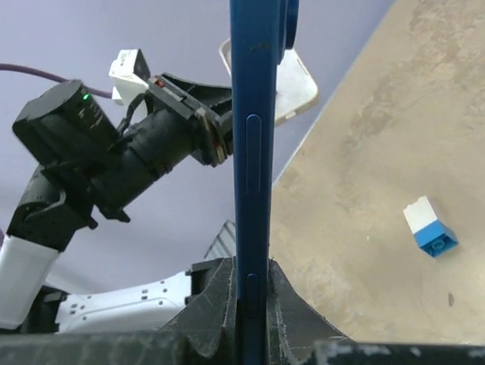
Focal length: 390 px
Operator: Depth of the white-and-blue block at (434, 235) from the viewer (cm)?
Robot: 41.5 centimetres, roughly.
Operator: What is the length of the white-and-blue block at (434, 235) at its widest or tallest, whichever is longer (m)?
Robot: About 0.064 metres.
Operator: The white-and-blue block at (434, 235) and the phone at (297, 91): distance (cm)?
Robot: It's about 21.4 centimetres.
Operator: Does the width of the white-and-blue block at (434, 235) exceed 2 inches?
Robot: No.
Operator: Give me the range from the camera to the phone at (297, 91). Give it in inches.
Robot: About 16.8 inches from the camera.
